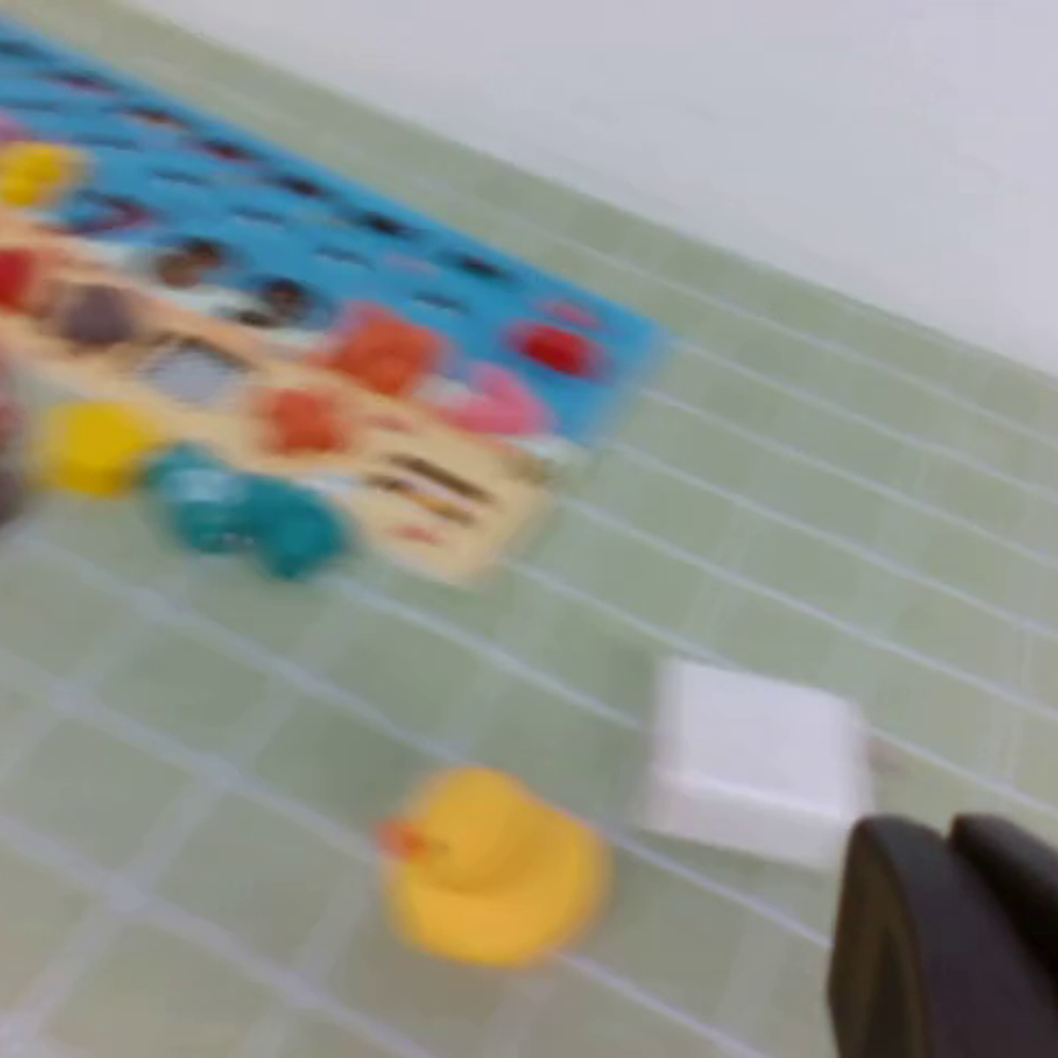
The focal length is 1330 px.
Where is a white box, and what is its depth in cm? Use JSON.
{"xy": [759, 761], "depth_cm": 33.8}
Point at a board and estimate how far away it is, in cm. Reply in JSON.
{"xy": [594, 344], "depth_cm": 48.6}
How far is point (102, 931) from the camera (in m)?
0.302
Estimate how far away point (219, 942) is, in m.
0.305
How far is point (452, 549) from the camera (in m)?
0.402
